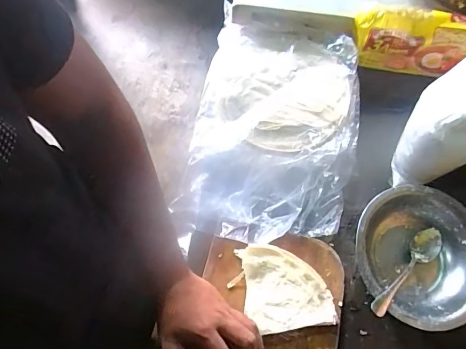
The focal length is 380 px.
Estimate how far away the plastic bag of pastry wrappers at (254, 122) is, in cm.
59.0
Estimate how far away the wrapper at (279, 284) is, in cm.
49.7
